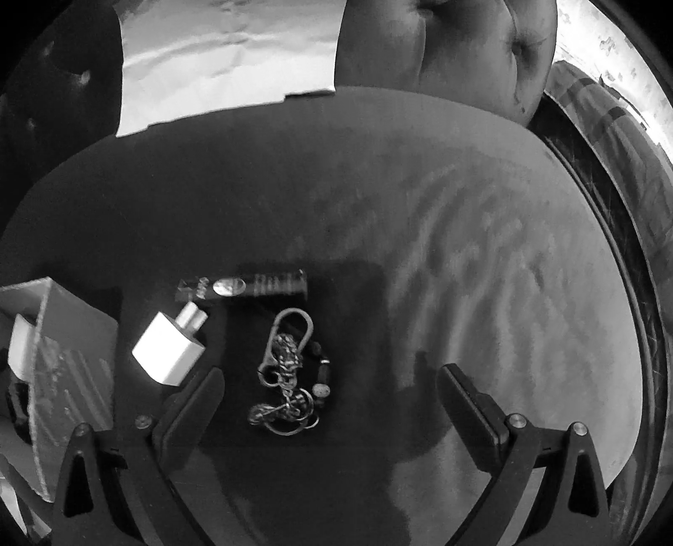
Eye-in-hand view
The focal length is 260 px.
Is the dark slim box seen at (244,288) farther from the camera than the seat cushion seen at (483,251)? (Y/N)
N.
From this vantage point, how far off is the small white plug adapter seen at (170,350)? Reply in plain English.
In camera coordinates, the small white plug adapter seen at (170,350) has a depth of 107 millimetres.
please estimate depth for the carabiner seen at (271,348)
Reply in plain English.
The carabiner seen at (271,348) is at a depth of 130 millimetres.
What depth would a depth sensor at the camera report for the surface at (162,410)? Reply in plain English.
The depth of the surface at (162,410) is 68 millimetres.
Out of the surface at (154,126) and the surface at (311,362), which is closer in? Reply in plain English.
The surface at (154,126) and the surface at (311,362) differ in depth, and the closer of them is the surface at (311,362).
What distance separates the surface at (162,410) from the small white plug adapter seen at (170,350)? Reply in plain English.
From the surface at (162,410) to the small white plug adapter seen at (170,350) it is 46 millimetres.
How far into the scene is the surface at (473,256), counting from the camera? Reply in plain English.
The depth of the surface at (473,256) is 165 millimetres.
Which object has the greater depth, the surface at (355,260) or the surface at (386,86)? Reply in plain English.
Given the surface at (355,260) and the surface at (386,86), the farther one from the lens is the surface at (386,86).
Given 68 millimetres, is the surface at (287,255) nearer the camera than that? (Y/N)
N.
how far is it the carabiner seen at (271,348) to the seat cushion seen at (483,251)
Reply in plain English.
The carabiner seen at (271,348) and the seat cushion seen at (483,251) are 161 millimetres apart.
